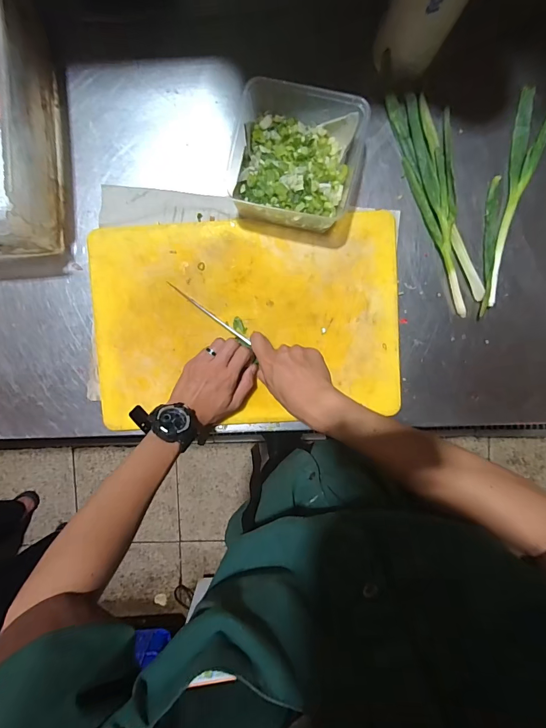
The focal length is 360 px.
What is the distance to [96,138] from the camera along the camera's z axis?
1.702 ft

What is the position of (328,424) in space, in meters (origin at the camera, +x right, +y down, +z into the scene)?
(0.062, 0.068, 0.407)

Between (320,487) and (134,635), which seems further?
(320,487)

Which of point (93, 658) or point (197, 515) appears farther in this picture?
point (197, 515)

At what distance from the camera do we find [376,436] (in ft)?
1.241

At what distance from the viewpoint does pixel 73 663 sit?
0.241 metres

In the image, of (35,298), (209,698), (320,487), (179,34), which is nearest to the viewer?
(209,698)

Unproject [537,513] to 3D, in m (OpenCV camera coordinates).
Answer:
(0.212, 0.120, 0.295)

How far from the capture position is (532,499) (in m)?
0.303

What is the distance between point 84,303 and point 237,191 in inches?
10.91

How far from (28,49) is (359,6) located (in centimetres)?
50.2

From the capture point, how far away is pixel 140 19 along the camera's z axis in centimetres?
60.2

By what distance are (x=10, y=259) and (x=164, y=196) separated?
0.804 ft

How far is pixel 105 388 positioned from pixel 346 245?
412 millimetres

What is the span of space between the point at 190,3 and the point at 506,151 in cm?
56.7

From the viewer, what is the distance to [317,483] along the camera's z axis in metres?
0.450

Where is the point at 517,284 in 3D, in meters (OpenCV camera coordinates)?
(0.354, -0.114, 0.535)

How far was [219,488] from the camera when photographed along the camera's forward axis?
1.352 metres

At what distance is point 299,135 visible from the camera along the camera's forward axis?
1.646 feet

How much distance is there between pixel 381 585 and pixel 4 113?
2.002ft

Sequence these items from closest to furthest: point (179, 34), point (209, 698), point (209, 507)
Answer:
1. point (209, 698)
2. point (179, 34)
3. point (209, 507)

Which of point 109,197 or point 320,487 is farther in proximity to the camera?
point 109,197

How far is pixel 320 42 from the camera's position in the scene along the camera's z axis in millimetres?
619
